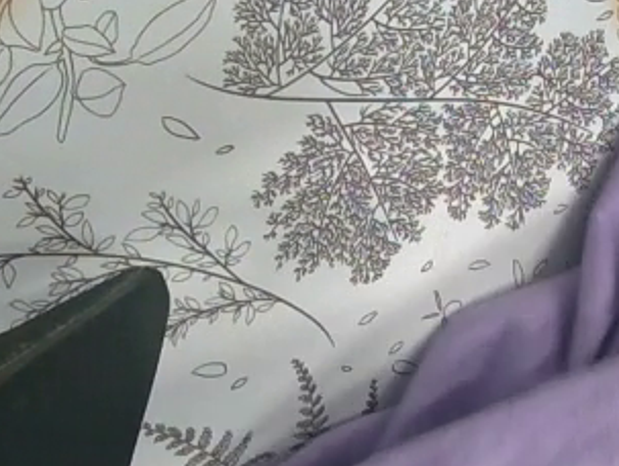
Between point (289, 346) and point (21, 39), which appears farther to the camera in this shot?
point (289, 346)

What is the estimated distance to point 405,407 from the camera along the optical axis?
0.222m

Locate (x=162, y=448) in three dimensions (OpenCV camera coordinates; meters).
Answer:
(-0.034, 0.050, 0.194)

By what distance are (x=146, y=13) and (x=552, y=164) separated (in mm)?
126

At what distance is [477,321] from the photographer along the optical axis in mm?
228

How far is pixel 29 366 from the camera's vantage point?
0.103 meters

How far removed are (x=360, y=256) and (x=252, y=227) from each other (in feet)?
0.107

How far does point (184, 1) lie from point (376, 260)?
0.271 feet

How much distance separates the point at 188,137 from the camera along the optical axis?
168 millimetres

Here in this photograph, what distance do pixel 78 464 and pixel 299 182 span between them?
86 mm

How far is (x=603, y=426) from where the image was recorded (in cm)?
21.4

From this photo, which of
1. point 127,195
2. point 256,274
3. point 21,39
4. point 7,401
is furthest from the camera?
point 256,274

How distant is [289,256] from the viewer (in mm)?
192

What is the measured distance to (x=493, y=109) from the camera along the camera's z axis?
8.16 inches

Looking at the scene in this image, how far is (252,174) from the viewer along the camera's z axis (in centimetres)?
17.9

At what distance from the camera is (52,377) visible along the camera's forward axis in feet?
0.359

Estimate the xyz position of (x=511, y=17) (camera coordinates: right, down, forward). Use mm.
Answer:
(52, -55, 199)

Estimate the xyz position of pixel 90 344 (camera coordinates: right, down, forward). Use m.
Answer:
(-0.031, 0.016, 0.121)

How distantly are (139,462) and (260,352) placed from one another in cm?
3.7

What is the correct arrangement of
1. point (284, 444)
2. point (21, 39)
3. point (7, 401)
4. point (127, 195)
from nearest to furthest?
1. point (7, 401)
2. point (21, 39)
3. point (127, 195)
4. point (284, 444)

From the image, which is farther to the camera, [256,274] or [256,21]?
[256,274]

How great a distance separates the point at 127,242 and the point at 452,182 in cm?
8.6

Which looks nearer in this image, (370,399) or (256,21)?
(256,21)
